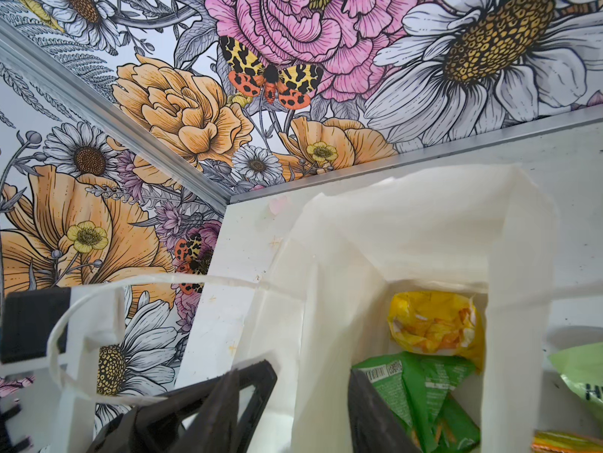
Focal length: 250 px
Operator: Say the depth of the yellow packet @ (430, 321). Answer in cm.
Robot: Approximately 27.2 cm
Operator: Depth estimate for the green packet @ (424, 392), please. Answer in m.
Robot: Approximately 0.254 m
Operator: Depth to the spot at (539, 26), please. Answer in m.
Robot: Approximately 0.304 m
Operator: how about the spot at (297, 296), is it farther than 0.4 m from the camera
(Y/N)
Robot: N
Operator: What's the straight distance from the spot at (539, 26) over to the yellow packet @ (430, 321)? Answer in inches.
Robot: Approximately 13.0 in
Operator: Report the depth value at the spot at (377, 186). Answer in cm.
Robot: Approximately 16.0 cm
